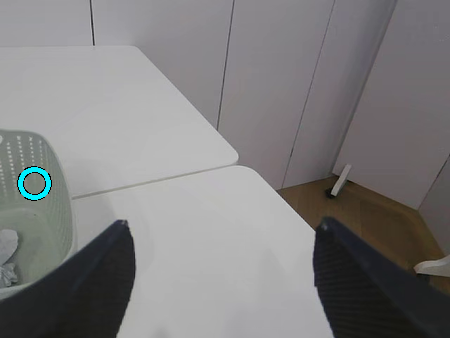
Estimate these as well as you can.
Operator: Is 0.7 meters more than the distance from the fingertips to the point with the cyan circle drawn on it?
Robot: Yes.
